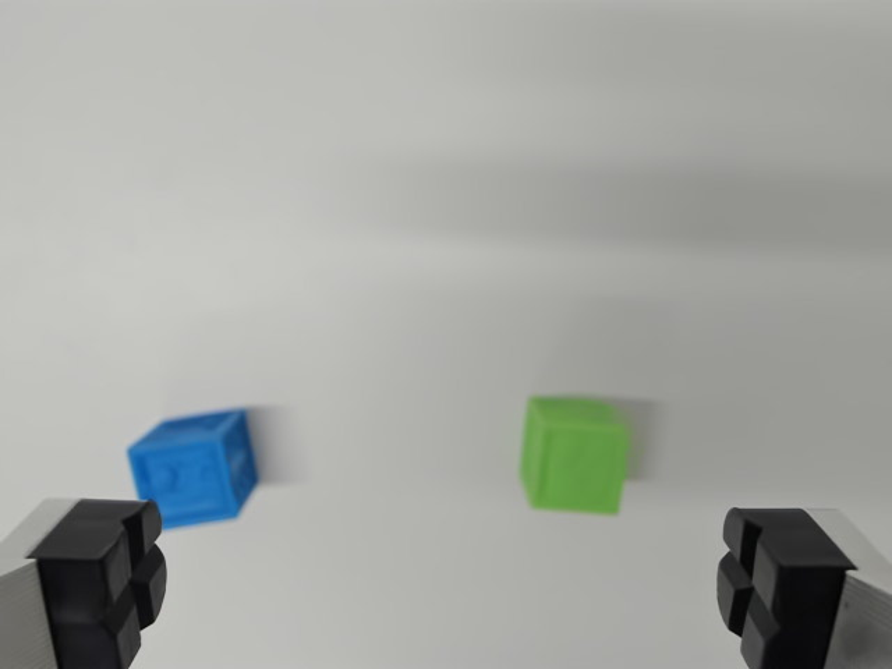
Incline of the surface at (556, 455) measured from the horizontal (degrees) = 2
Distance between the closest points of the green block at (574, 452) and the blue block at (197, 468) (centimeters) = 16.6
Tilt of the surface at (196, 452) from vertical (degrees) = 89
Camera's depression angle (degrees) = 79
